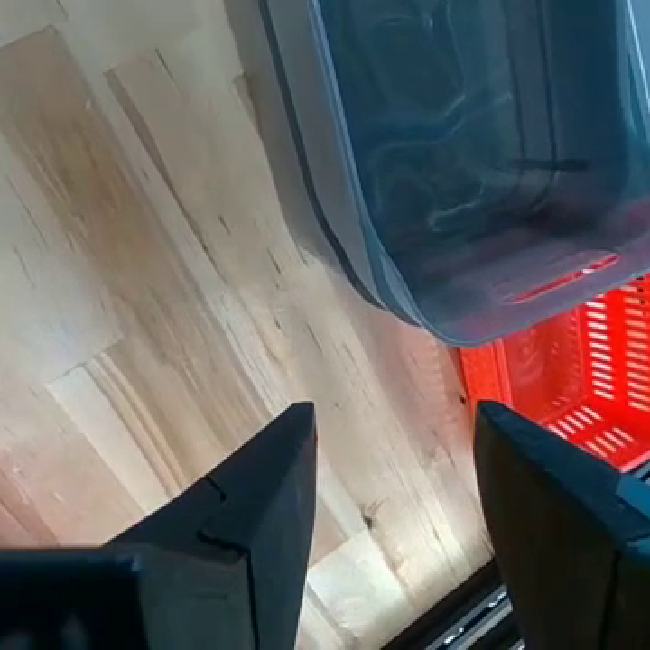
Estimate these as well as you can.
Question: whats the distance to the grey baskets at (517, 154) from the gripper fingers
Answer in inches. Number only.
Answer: 9.4

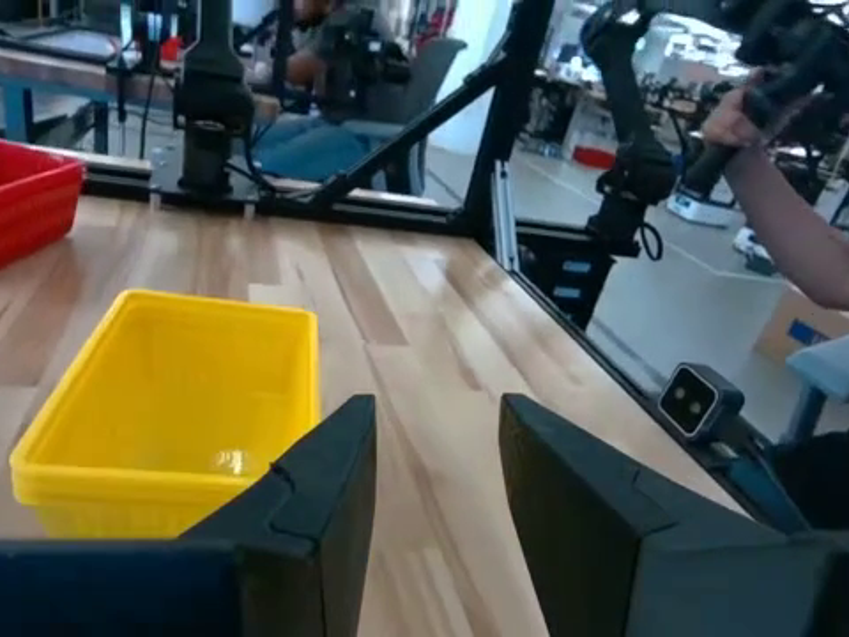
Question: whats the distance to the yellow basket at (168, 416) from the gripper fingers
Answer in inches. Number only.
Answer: 10.6

